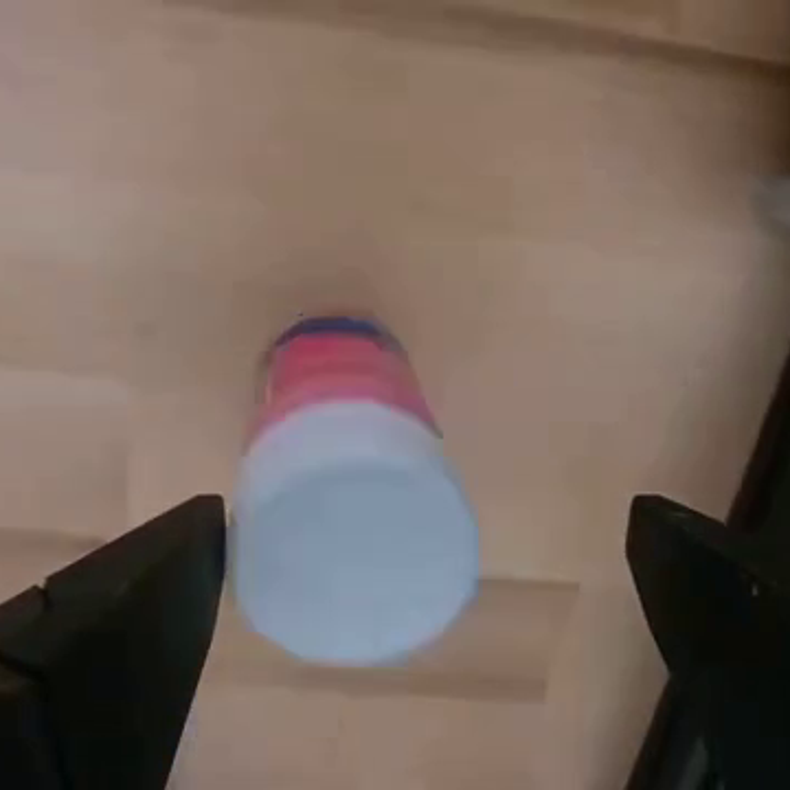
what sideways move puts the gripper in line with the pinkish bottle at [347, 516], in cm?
1.4 cm left
